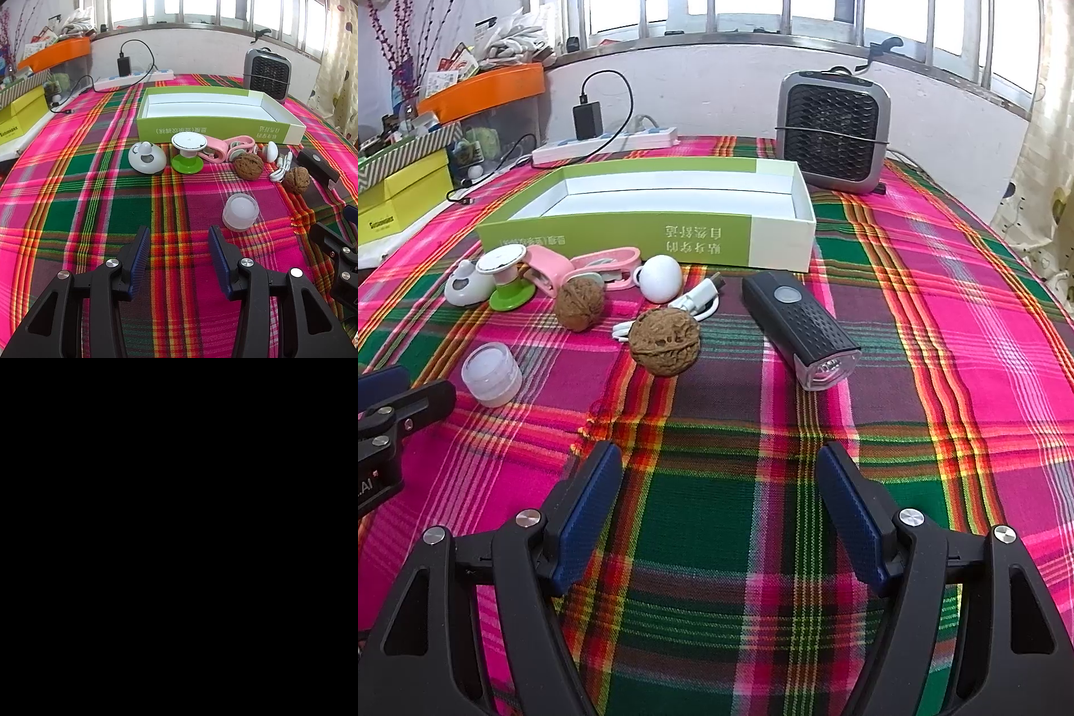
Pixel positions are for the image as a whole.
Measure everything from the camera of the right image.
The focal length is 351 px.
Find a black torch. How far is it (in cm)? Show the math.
Location: (802, 328)
Edge pixels: (772, 344), (823, 306)
Apparent span = sqrt((823 - 772)^2 + (344 - 306)^2) = 64 px
Real span ≈ 2.8 cm
Depth = focal length * real span / apparent span = 351 * 2.8 / 64 = 15.4 cm
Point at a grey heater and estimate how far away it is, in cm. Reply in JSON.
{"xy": [835, 131], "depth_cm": 27.9}
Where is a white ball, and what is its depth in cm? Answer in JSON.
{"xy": [661, 279], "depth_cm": 17.5}
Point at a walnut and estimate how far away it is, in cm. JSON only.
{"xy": [666, 341], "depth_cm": 13.7}
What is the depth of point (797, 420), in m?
0.14
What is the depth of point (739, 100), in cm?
52.8
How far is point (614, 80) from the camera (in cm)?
52.2
